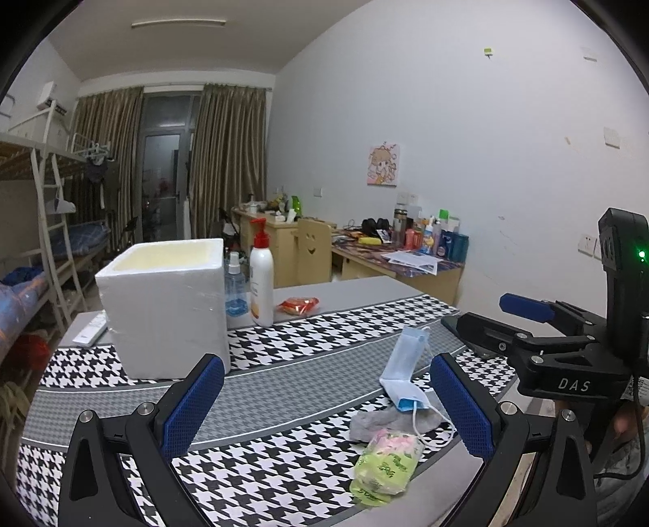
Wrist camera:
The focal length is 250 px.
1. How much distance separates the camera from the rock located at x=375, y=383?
rock not visible
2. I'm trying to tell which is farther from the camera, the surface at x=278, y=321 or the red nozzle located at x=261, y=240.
the surface at x=278, y=321
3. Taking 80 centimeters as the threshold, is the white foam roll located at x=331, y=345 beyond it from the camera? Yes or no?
no white foam roll in view
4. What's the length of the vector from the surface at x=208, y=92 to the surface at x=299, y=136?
182.8 centimeters
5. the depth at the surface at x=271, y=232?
202.1 centimeters
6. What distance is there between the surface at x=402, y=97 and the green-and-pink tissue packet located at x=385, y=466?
189.4 centimeters
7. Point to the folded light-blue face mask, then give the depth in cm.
x=400, y=365, 32.9 centimeters
